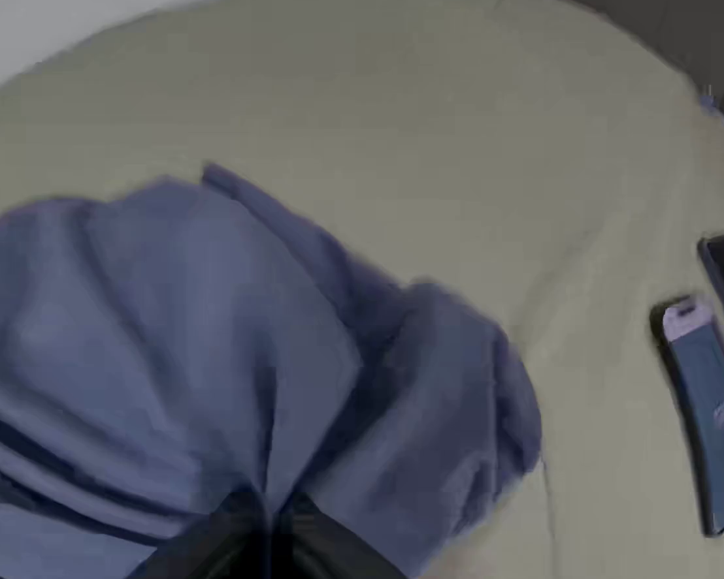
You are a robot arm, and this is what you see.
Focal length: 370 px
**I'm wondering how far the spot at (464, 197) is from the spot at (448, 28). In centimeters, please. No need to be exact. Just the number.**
33

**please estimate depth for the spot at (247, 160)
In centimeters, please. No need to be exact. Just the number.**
25

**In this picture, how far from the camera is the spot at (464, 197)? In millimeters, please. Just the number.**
236

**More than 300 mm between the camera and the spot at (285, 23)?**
Yes

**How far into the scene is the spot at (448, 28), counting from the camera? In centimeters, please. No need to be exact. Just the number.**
41

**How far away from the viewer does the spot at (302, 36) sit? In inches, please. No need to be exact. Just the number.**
15

